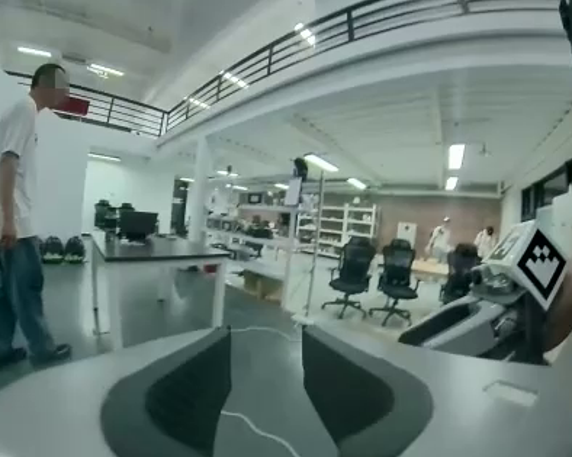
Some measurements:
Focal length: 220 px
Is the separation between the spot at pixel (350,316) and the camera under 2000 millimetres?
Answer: No
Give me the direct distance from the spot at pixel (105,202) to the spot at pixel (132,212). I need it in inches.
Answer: 169.3 inches
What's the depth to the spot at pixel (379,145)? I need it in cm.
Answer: 369.7 centimetres
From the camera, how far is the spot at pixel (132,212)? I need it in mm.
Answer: 1463 millimetres
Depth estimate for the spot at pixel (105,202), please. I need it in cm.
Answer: 429.7 centimetres
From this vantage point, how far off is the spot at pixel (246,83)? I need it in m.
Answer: 3.223 metres
